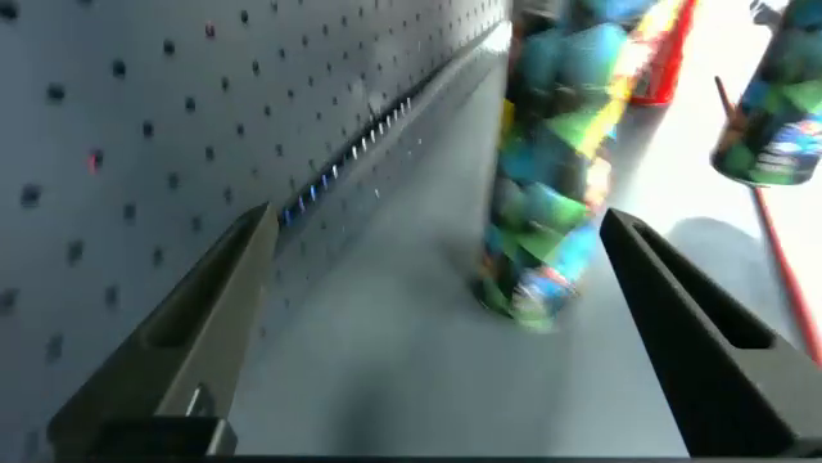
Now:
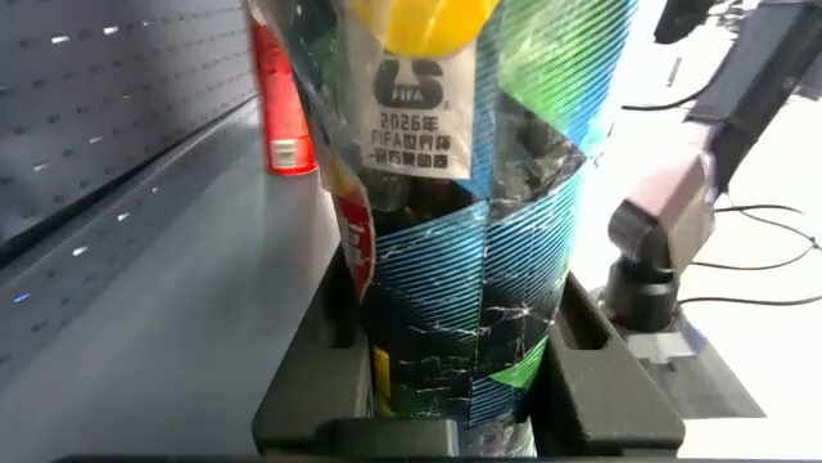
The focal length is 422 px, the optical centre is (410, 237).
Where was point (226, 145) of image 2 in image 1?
[481, 65]
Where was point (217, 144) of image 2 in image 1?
[476, 64]
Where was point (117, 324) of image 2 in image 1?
[432, 193]
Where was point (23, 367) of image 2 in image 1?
[380, 210]
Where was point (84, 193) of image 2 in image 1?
[409, 88]
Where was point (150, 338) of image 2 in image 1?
[459, 206]
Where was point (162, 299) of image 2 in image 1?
[459, 180]
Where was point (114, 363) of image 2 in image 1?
[439, 218]
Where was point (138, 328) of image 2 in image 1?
[448, 197]
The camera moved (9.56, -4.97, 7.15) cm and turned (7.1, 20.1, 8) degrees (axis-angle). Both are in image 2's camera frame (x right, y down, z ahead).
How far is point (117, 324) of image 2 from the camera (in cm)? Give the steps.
Match in image 1: (432, 193)
Lens distortion: small
With the camera's turn undone = (432, 193) rotated by (-7.1, -20.1, -8) degrees = (278, 253)
Disparity in x = 278 − 117 = 161 px
Pixels from centre = 278 − 410 = -132 px
Depth = (focal length × move right − pixels from centre × move ahead) ÷ disparity = (422 × 9.56 − (-132) × 7.15) ÷ 161 = (4034.32 − (-943.8)) ÷ 161 = 4978.12 ÷ 161 = 30.9 cm
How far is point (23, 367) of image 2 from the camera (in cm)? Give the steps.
Match in image 1: (380, 210)
Lens distortion: small
With the camera's turn undone = (380, 210) rotated by (-7.1, -20.1, -8) degrees = (221, 279)
Disparity in x = 221 − 23 = 198 px
Pixels from centre = 221 − 410 = -189 px
Depth = (focal length × move right − pixels from centre × move ahead) ÷ disparity = (422 × 9.56 − (-189) × 7.15) ÷ 198 = (4034.32 − (-1351.35)) ÷ 198 = 5385.67 ÷ 198 = 27.2 cm
